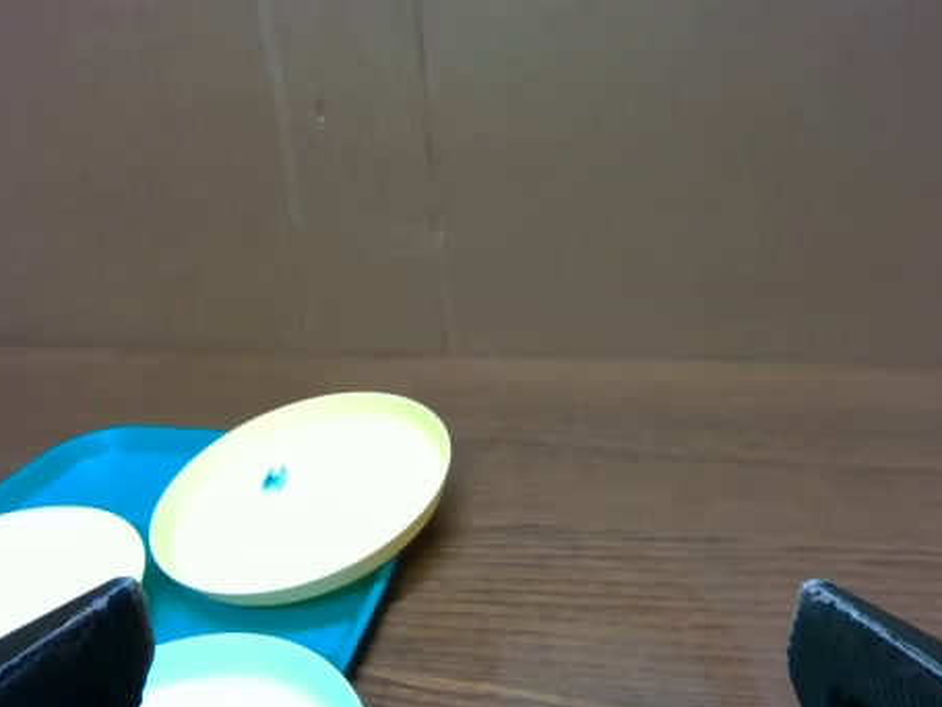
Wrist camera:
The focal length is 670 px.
Where's the pale yellow-green plate seen at (296, 505) relative to the claw, left or right? Reply in plain English.
Left, judging by the image.
Report the distance the pale yellow-green plate seen at (296, 505) lies ahead of the fingertips along the gripper's heading. Reply in plain English.
About 27.8 cm, forward only.
